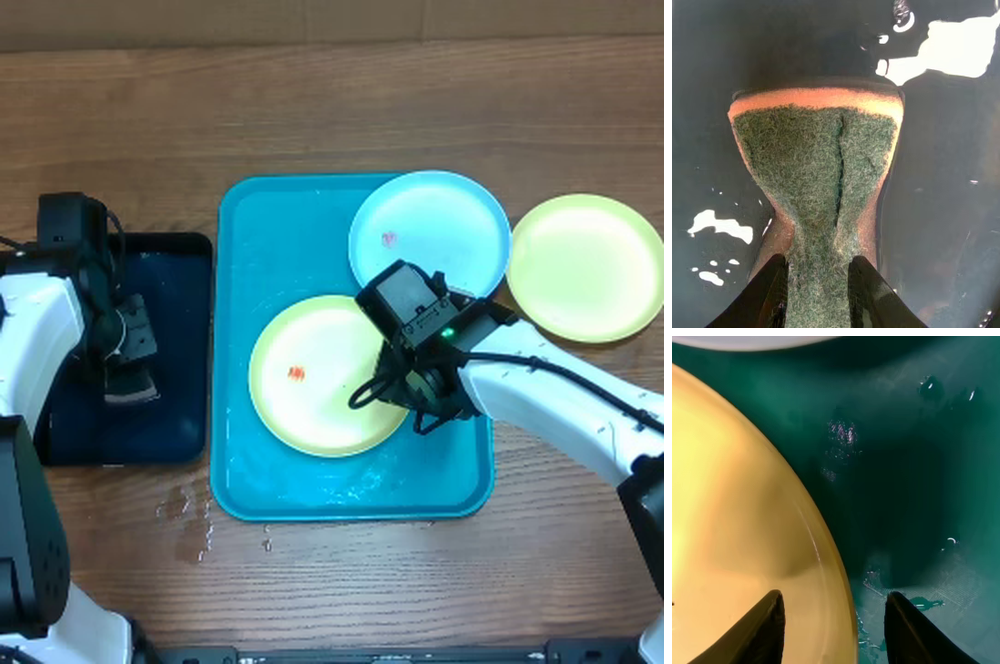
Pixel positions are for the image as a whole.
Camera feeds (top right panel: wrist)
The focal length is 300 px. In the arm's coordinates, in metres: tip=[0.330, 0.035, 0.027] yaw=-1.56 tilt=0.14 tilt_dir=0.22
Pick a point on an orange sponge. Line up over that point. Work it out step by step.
Orange sponge: pixel (818, 156)
Where the gripper would land: (816, 269)
Offset right in the image ≈ 0.000 m
Offset up in the image ≈ 0.037 m
Image right, in the arm's axes = (cos(yaw), sin(yaw)) = (cos(-1.56), sin(-1.56)) = (0.011, -1.000)
Image up, in the arm's axes = (-sin(yaw), cos(yaw)) = (1.000, 0.011)
Move = offset right × image right + offset up × image up = 0.000 × (0.011, -1.000) + 0.037 × (1.000, 0.011) = (0.037, 0.000) m
Target = tip + move = (0.330, 0.035) + (0.037, 0.000) = (0.367, 0.035) m
Length of the move = √(0.037² + 0.000²) = 0.037 m
Lined up already (within 0.02 m)? 0.037 ≥ 0.02, so no
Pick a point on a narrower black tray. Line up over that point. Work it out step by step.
Narrower black tray: pixel (982, 164)
Where the gripper would land: (816, 269)
Offset right in the image ≈ 0.061 m
Offset up in the image ≈ 0.028 m
Image right, in the arm's axes = (cos(yaw), sin(yaw)) = (cos(-1.56), sin(-1.56)) = (0.011, -1.000)
Image up, in the arm's axes = (-sin(yaw), cos(yaw)) = (1.000, 0.011)
Move = offset right × image right + offset up × image up = 0.061 × (0.011, -1.000) + 0.028 × (1.000, 0.011) = (0.029, -0.061) m
Target = tip + move = (0.330, 0.035) + (0.029, -0.061) = (0.359, -0.026) m
Length of the move = √(0.029² + (-0.061)²) = 0.068 m
Lined up already (within 0.02 m)? 0.068 ≥ 0.02, so no
